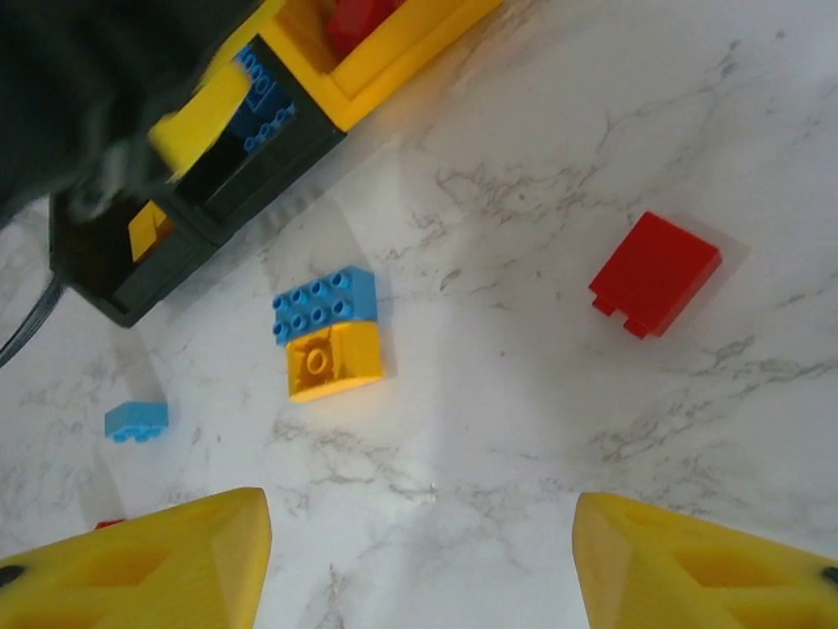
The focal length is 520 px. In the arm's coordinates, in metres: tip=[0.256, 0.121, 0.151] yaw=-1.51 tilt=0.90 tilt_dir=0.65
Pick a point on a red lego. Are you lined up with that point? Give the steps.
Red lego: at (652, 273)
Spot straight below the gripper: (624, 489)
Offset right in the picture ≈ 0.023 m
Offset up in the picture ≈ 0.081 m
Picture right, in the arm's axes = (cos(yaw), sin(yaw)) = (cos(-1.51), sin(-1.51)) = (0.061, -0.998)
Picture up, in the arm's axes = (-sin(yaw), cos(yaw)) = (0.998, 0.061)
Move = offset right × picture right + offset up × picture up = 0.023 × (0.061, -0.998) + 0.081 × (0.998, 0.061) = (0.082, -0.018) m
New position = tip + move = (0.256, 0.121) + (0.082, -0.018) = (0.338, 0.103) m
Distance to move = √(0.082² + (-0.018)²) = 0.084 m
Lined up (within 0.02 m)? 0.084 ≥ 0.02, so no
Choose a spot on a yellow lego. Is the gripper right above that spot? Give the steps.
Yellow lego: at (337, 359)
Spot straight below the gripper: (624, 489)
Offset right in the picture ≈ -0.132 m
Offset up in the picture ≈ 0.062 m
Picture right, in the arm's axes = (cos(yaw), sin(yaw)) = (cos(-1.51), sin(-1.51)) = (0.061, -0.998)
Picture up, in the arm's axes = (-sin(yaw), cos(yaw)) = (0.998, 0.061)
Move = offset right × picture right + offset up × picture up = -0.132 × (0.061, -0.998) + 0.062 × (0.998, 0.061) = (0.054, 0.136) m
New position = tip + move = (0.256, 0.121) + (0.054, 0.136) = (0.310, 0.257) m
Distance to move = √(0.054² + 0.136²) = 0.146 m
Lined up (within 0.02 m)? 0.146 ≥ 0.02, so no
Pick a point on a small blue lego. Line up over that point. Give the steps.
Small blue lego: at (136, 421)
Spot straight below the gripper: (624, 489)
Offset right in the picture ≈ -0.326 m
Offset up in the picture ≈ 0.038 m
Picture right, in the arm's axes = (cos(yaw), sin(yaw)) = (cos(-1.51), sin(-1.51)) = (0.061, -0.998)
Picture up, in the arm's axes = (-sin(yaw), cos(yaw)) = (0.998, 0.061)
Move = offset right × picture right + offset up × picture up = -0.326 × (0.061, -0.998) + 0.038 × (0.998, 0.061) = (0.018, 0.328) m
New position = tip + move = (0.256, 0.121) + (0.018, 0.328) = (0.274, 0.449) m
Distance to move = √(0.018² + 0.328²) = 0.328 m
Lined up before the move (within 0.02 m)? 0.328 ≥ 0.02, so no
